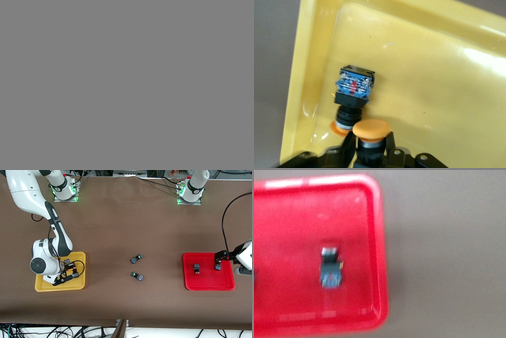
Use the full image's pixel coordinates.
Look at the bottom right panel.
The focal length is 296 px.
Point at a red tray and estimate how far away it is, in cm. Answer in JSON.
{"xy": [288, 229], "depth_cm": 50.5}
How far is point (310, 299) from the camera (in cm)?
52.5
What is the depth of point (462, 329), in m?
0.543
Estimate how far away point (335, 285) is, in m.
0.481
